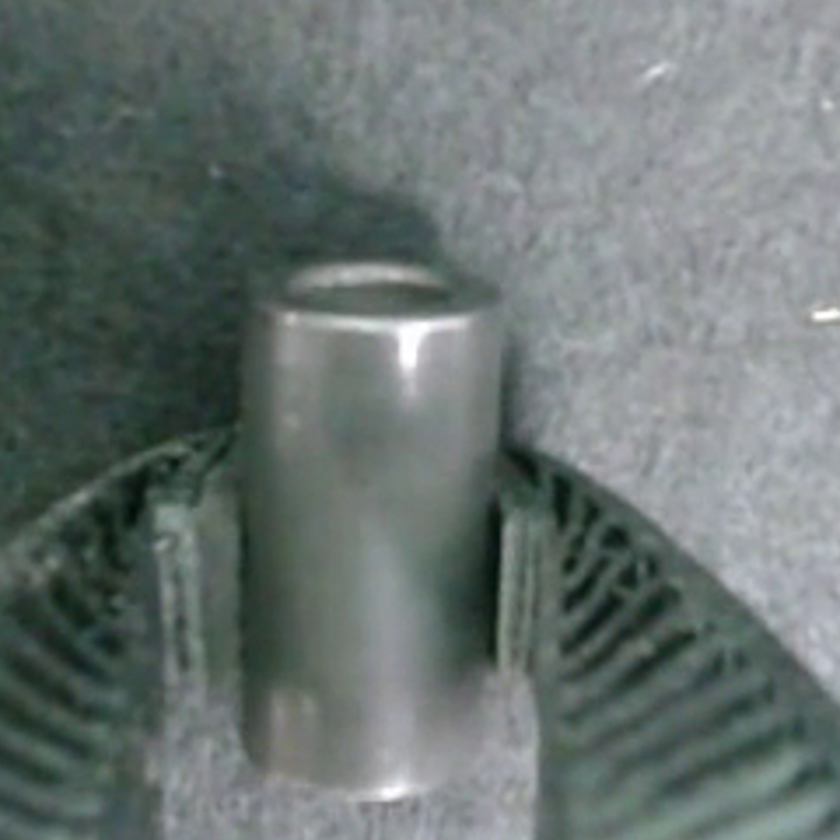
**Teleop here, how wide is the upright dark sleeve so I can set the jaws?**
about 0.7 inches

**Along whichever side is longest, how long is the upright dark sleeve?**
about 1.5 inches

